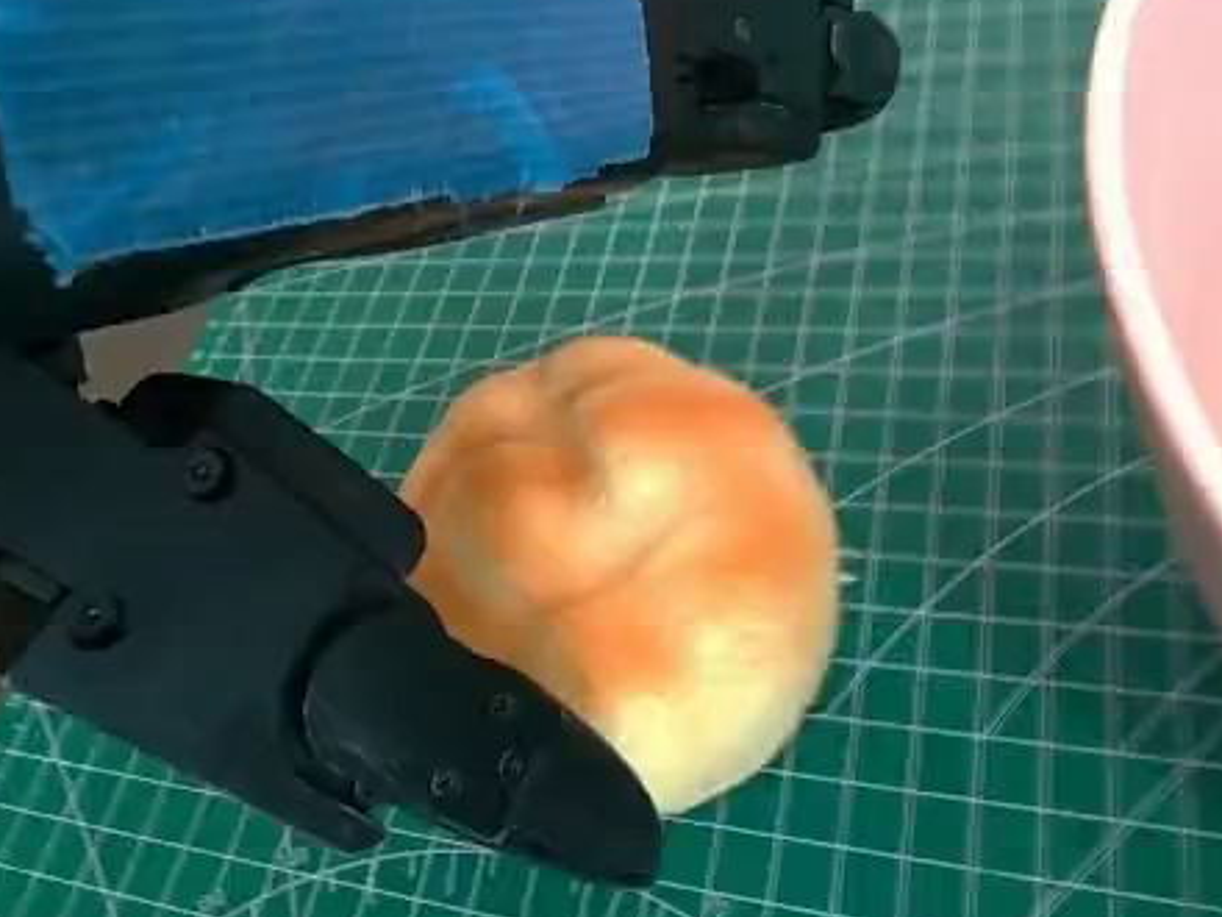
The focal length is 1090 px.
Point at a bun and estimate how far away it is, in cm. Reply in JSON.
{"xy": [629, 518], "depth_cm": 15.4}
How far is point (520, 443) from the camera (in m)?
0.168
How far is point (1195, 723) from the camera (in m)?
0.162
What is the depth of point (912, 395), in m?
0.208
